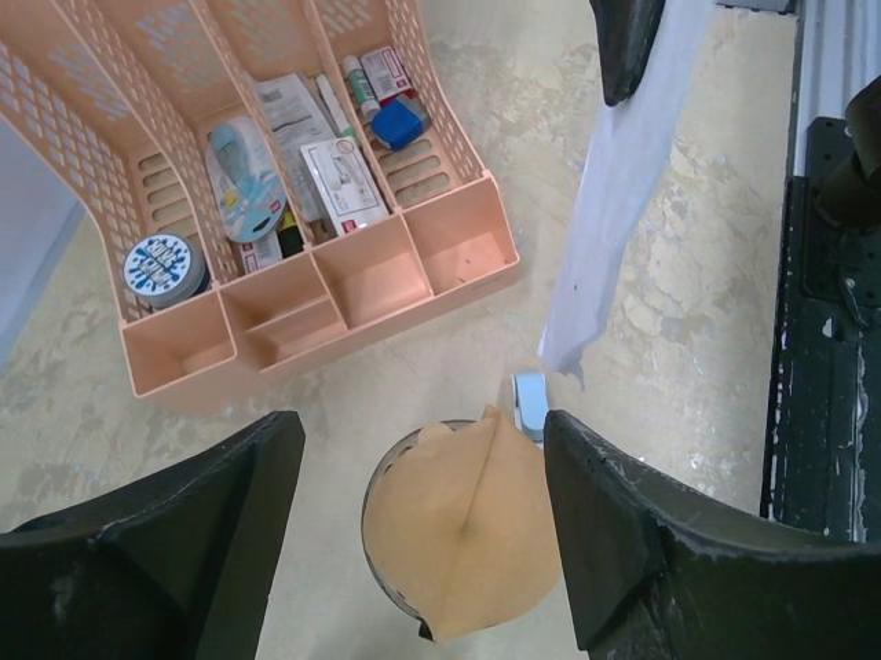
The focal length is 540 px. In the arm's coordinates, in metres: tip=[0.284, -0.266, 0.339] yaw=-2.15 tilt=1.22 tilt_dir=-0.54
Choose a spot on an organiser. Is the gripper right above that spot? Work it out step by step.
Organiser: pixel (117, 88)
Going straight down, the gripper lands at: (462, 492)
Offset right in the image ≈ -0.254 m
Offset up in the image ≈ 0.292 m
Image right, in the arm's axes = (cos(yaw), sin(yaw)) = (cos(-2.15), sin(-2.15)) = (-0.547, -0.837)
Image up, in the arm's axes = (-sin(yaw), cos(yaw)) = (0.837, -0.547)
Move = offset right × image right + offset up × image up = -0.254 × (-0.547, -0.837) + 0.292 × (0.837, -0.547) = (0.383, 0.053) m
New position = tip + move = (0.284, -0.266) + (0.383, 0.053) = (0.667, -0.213) m
Length of the move = √(0.383² + 0.053²) = 0.387 m
Lined up (within 0.02 m)? 0.387 ≥ 0.02, so no
